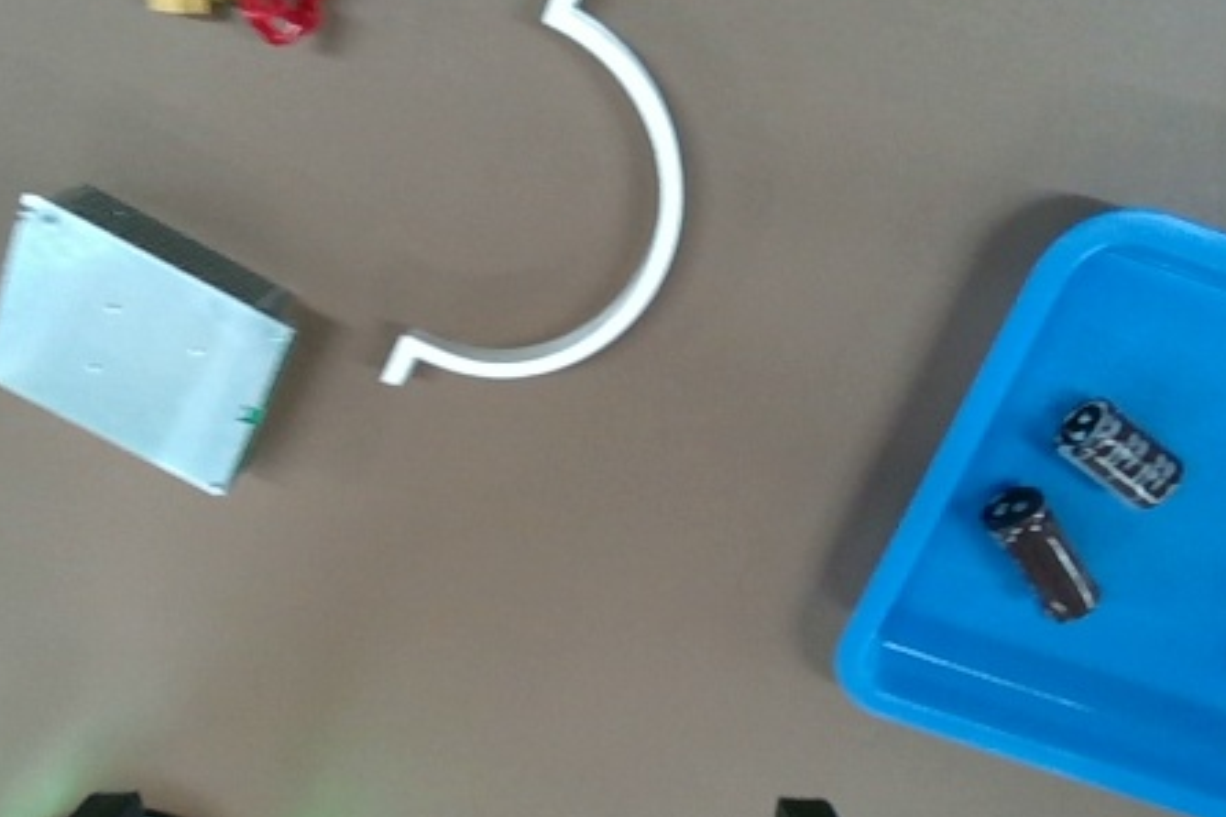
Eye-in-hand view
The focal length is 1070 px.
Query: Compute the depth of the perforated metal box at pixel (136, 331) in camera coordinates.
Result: 48.5 cm
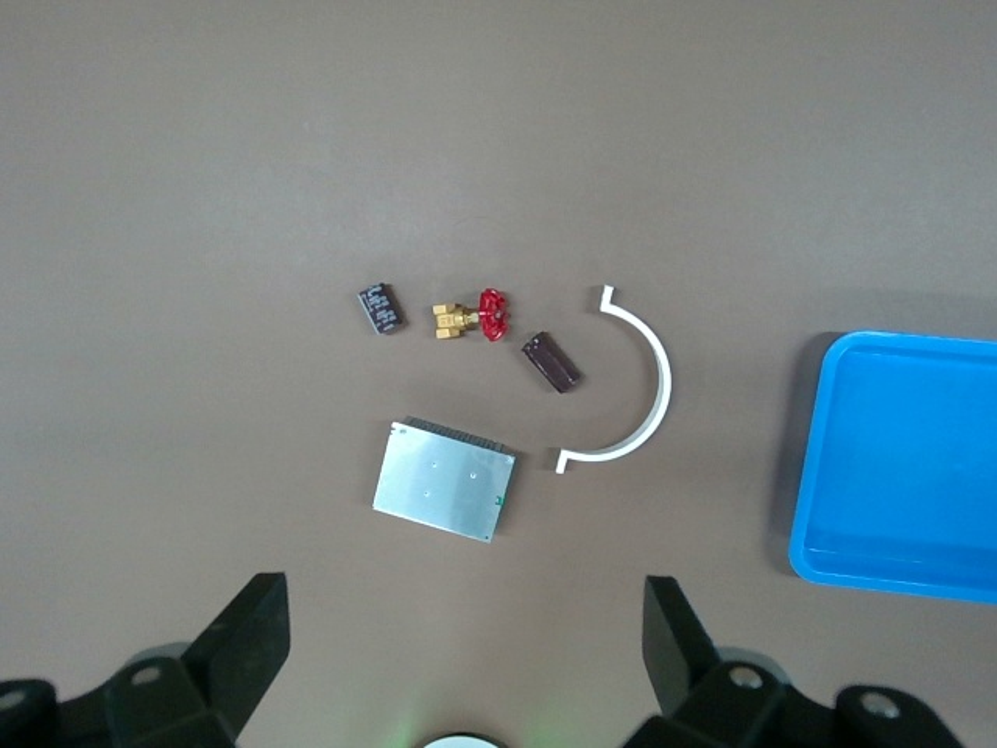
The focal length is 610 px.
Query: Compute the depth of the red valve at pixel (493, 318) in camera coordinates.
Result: 59.0 cm
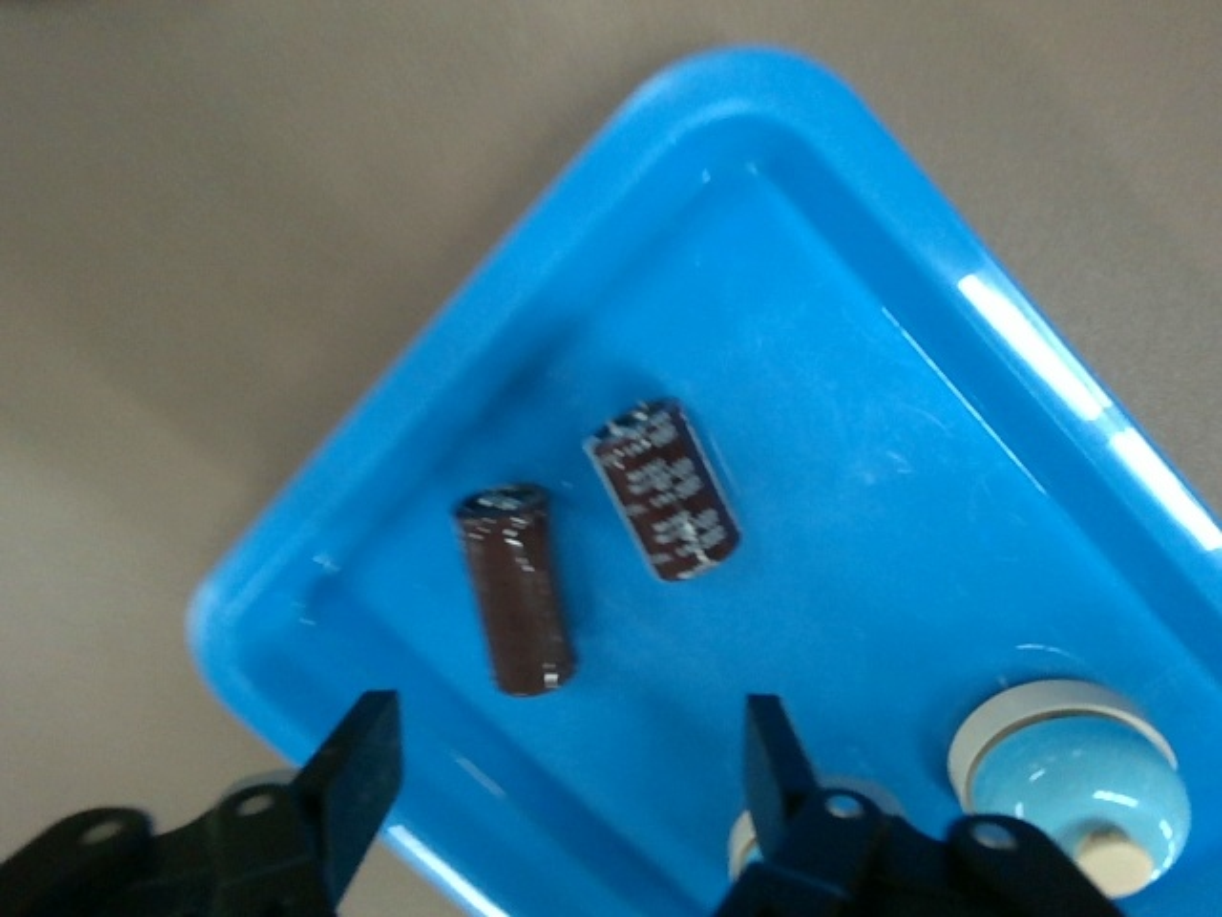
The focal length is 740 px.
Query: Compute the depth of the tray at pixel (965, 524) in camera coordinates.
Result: 22.2 cm
